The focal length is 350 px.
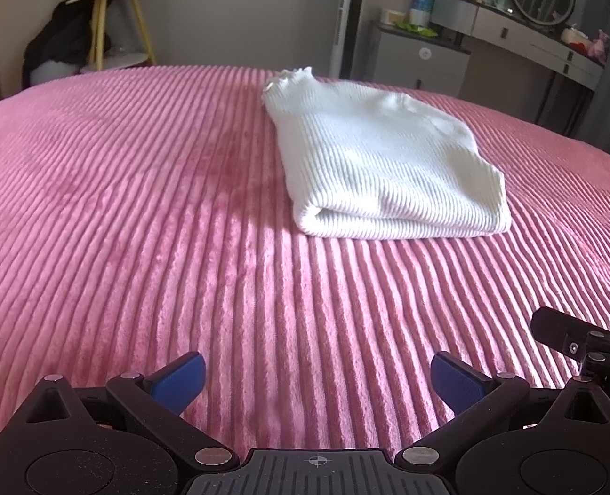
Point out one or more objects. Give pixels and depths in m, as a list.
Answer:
- white ribbed knit garment (376, 160): 0.218 m
- pink ribbed bedspread (126, 221): 0.251 m

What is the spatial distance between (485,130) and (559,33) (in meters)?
1.685

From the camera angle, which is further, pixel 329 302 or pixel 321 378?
pixel 329 302

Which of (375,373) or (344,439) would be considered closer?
(344,439)

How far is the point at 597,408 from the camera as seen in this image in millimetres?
61

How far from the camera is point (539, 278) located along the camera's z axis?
0.231 metres

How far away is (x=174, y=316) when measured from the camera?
0.188 m

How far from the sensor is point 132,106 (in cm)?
43.9

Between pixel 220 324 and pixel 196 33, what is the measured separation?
1.963 meters

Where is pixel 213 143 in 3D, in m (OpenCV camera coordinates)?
(-0.096, -0.110, 0.348)

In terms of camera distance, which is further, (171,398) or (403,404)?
(403,404)

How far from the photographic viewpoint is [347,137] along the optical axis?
0.230 metres

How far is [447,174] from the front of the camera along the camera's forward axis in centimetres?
23.9

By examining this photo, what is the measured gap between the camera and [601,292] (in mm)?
230

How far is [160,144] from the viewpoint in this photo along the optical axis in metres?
0.348

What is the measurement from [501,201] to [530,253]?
6.4 centimetres

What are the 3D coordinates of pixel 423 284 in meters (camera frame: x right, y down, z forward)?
(0.076, 0.023, 0.216)

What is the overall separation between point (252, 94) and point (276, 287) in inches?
14.22
